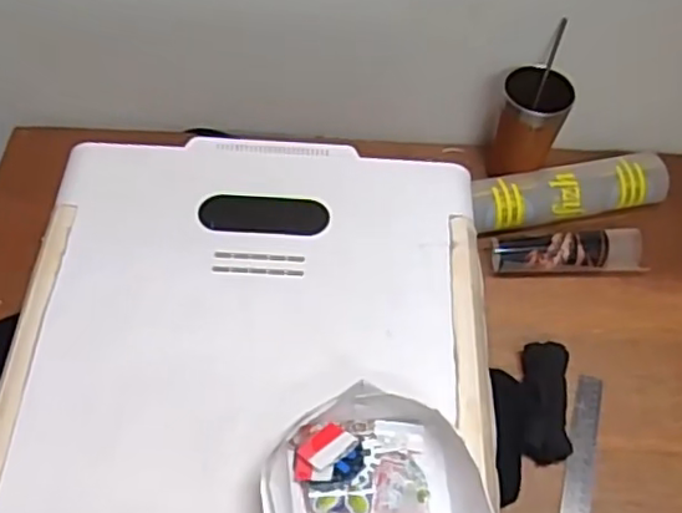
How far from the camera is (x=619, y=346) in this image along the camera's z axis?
0.831m

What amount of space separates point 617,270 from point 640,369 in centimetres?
12.0

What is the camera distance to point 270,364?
61.6 cm

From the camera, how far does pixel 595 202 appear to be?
0.916 meters

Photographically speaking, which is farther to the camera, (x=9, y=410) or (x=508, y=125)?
(x=508, y=125)

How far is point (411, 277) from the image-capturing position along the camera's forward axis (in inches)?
26.22

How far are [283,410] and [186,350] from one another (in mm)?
101

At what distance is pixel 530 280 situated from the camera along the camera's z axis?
0.857 meters

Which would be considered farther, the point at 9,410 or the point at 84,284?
the point at 84,284

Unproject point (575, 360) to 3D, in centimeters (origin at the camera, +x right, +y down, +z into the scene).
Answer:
(26.3, 11.7, 81.9)

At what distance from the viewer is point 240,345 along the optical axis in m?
0.626

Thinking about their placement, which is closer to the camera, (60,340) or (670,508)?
(60,340)

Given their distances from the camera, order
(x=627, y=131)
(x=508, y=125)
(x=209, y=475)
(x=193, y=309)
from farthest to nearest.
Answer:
1. (x=627, y=131)
2. (x=508, y=125)
3. (x=193, y=309)
4. (x=209, y=475)

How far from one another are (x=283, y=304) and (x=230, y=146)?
0.635 ft

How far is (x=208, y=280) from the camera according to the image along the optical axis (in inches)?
25.88

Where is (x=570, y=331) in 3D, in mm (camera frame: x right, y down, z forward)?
(264, 87, 839)

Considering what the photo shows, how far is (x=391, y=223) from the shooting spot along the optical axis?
697mm

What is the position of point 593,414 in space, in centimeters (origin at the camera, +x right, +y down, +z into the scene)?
(27.0, 16.9, 78.2)

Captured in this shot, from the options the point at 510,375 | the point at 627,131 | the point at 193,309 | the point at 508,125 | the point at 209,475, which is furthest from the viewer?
the point at 627,131

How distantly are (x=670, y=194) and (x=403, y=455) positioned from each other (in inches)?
22.66

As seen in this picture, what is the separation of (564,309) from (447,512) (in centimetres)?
37.6

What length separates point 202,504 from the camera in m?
0.554

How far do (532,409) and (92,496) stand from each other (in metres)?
0.432
